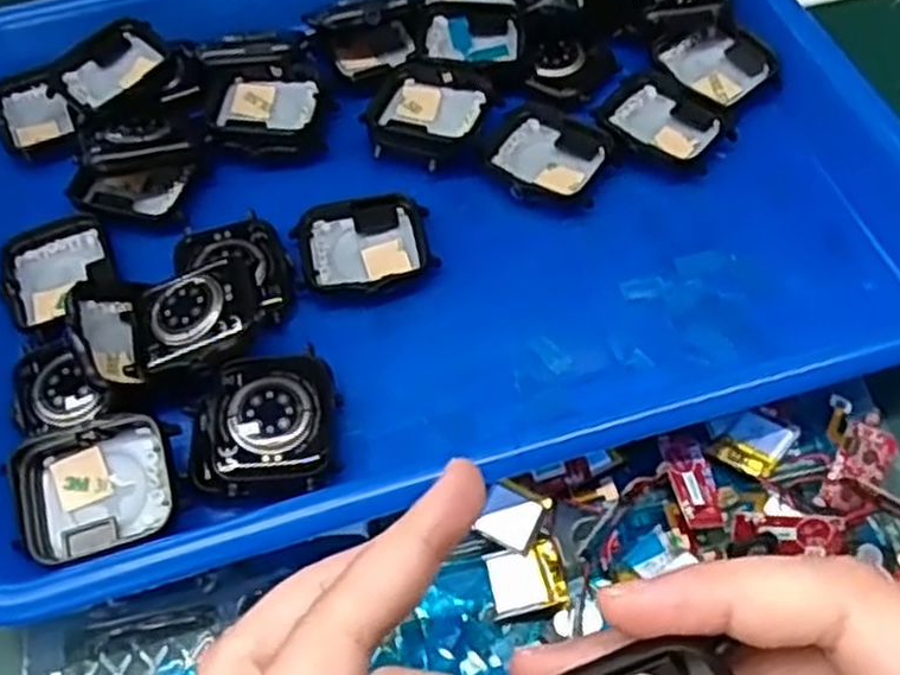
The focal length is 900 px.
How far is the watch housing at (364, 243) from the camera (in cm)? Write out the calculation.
Edges: (292, 237), (427, 238)
Physical span ≈ 4.7 cm
Span in pixels = √((427 − 292)² + (238 − 237)²) = 135 px
Distance from the camera = focal length × physical span / span in pixels = 900 × 4.7 / 135 = 31.3 cm
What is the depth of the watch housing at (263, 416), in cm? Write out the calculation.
Edges: (193, 425), (337, 425)
Physical span ≈ 4.3 cm
Span in pixels = 337 − 193 = 144 px
Distance from the camera = focal length × physical span / span in pixels = 900 × 4.3 / 144 = 26.9 cm
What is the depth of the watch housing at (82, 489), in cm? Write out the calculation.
Edges: (17, 509), (172, 467)
Physical span ≈ 4.5 cm
Span in pixels = √((172 − 17)² + (509 − 467)²) = 161 px
Distance from the camera = focal length × physical span / span in pixels = 900 × 4.5 / 161 = 25.2 cm
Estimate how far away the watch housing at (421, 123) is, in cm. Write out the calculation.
Edges: (362, 116), (486, 116)
Physical span ≈ 4.6 cm
Span in pixels = 486 − 362 = 124 px
Distance from the camera = focal length × physical span / span in pixels = 900 × 4.6 / 124 = 33.4 cm
